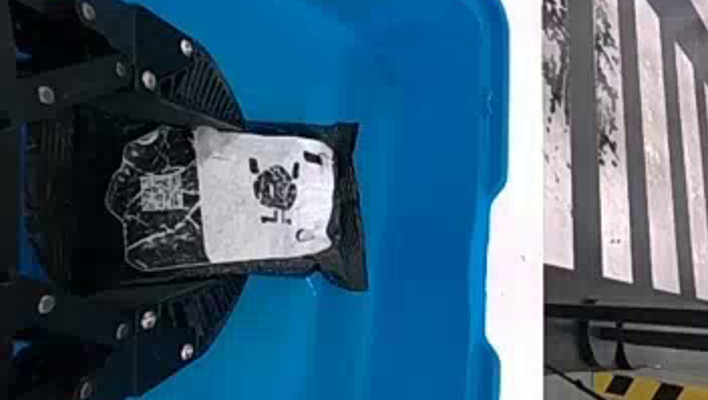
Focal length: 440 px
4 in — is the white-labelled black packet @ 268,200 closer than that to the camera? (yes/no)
no
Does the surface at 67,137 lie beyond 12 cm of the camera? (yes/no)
yes
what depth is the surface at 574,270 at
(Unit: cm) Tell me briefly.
The camera sees the surface at 574,270 at a depth of 201.0 cm.
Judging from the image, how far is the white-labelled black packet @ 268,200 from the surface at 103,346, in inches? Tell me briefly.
The distance from the white-labelled black packet @ 268,200 to the surface at 103,346 is 3.4 in.
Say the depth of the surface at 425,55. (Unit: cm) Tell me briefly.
The camera sees the surface at 425,55 at a depth of 27.0 cm.
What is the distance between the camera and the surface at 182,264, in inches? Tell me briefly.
The range from the camera to the surface at 182,264 is 6.2 in.
